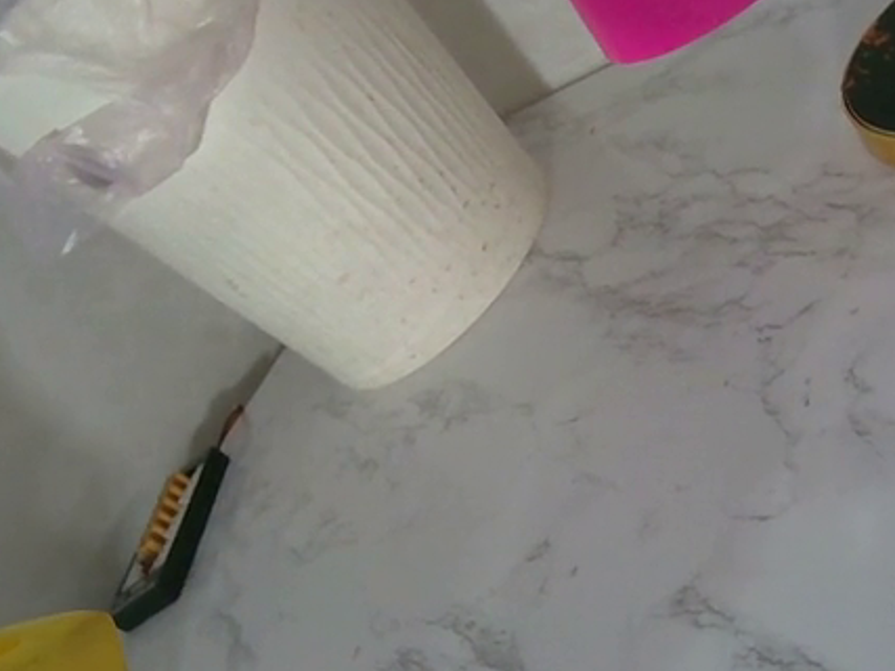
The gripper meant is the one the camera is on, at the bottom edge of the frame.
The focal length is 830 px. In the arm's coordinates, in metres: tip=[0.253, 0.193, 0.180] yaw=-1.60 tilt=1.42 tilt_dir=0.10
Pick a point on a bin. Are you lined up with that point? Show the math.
Bin: pixel (380, 231)
Spot straight below the gripper: below the image
Error right in the image ≈ -0.168 m
Error up in the image ≈ 0.385 m
Image right, in the arm's axes = (cos(yaw), sin(yaw)) = (cos(-1.60), sin(-1.60)) = (-0.029, -1.000)
Image up, in the arm's axes = (-sin(yaw), cos(yaw)) = (1.000, -0.029)
Move = error right × image right + error up × image up = -0.168 × (-0.029, -1.000) + 0.385 × (1.000, -0.029) = (0.390, 0.157) m
New position = tip + move = (0.253, 0.193) + (0.390, 0.157) = (0.643, 0.350) m
Distance to move = √(0.390² + 0.157²) = 0.420 m
Lined up (within 0.02 m)? 0.420 ≥ 0.02, so no
